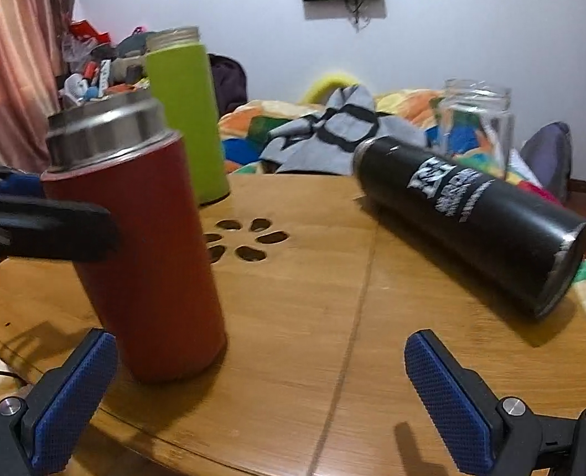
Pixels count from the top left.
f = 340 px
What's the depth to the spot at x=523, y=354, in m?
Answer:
0.148 meters
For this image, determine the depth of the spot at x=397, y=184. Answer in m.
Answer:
0.245 meters
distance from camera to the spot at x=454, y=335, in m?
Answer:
0.167 meters
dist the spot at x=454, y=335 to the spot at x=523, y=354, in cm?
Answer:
4.4 centimeters
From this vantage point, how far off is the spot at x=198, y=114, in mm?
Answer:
303 millimeters
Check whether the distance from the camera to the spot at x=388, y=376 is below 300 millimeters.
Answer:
yes
